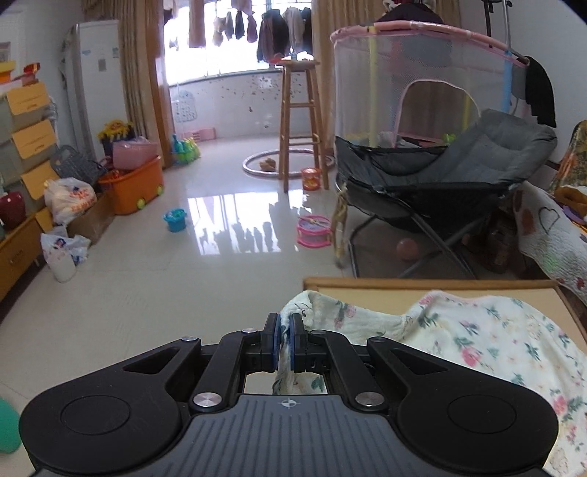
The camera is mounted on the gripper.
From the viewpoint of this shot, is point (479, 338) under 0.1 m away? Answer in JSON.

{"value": false}

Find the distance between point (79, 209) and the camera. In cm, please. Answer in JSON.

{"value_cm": 162.3}

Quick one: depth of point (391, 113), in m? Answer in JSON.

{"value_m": 1.342}

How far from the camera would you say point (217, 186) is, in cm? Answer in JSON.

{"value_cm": 241.2}

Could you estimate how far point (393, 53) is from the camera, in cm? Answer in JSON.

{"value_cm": 112.4}

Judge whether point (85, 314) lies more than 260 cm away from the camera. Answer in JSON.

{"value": false}

